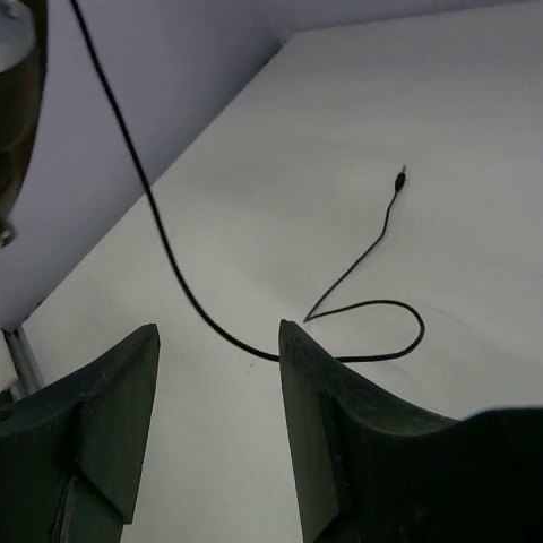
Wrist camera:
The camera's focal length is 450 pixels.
The gripper must shift which way to line up with the plug @ (402,174), left or right? -> Right.
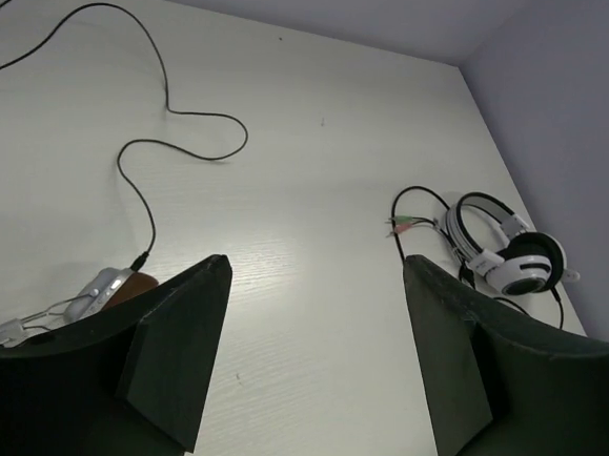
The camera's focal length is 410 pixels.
The gripper must shift which way to line up with the computer mouse @ (109,287), left or right? -> Left.
